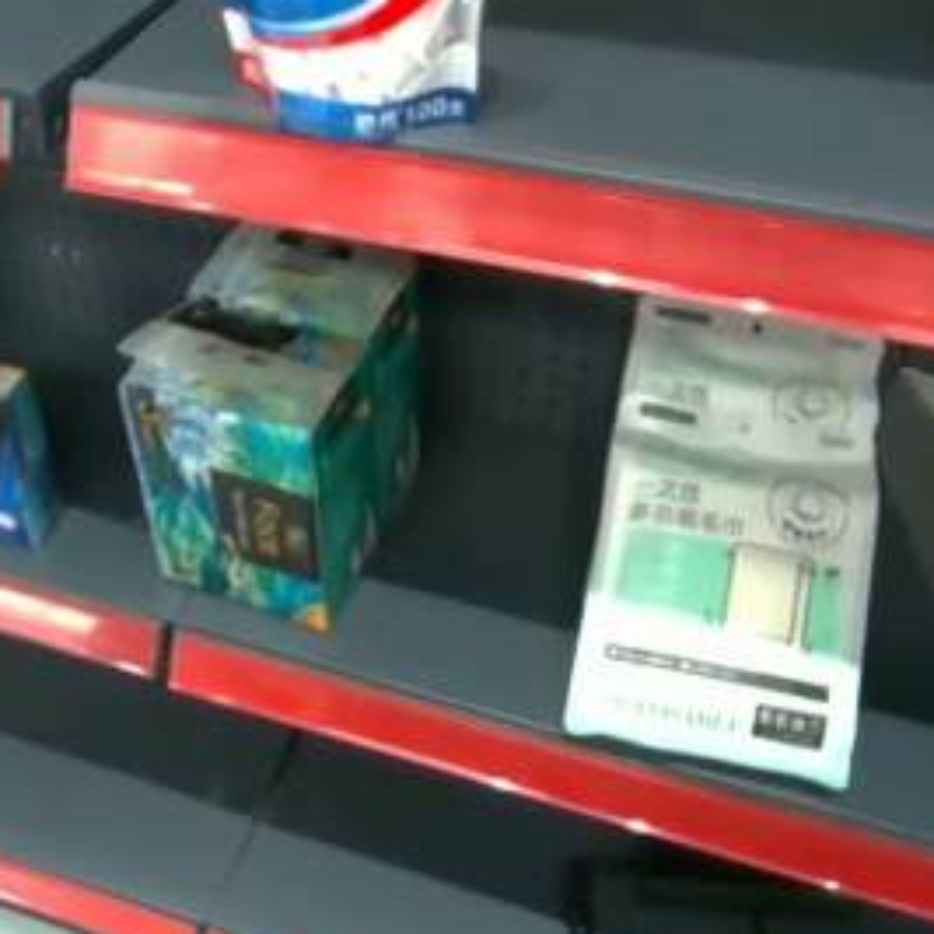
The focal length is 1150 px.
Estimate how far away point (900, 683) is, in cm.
74.8
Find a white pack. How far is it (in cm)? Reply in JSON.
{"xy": [725, 610], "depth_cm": 70.2}
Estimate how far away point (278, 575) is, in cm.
74.1
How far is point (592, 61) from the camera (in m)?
0.549
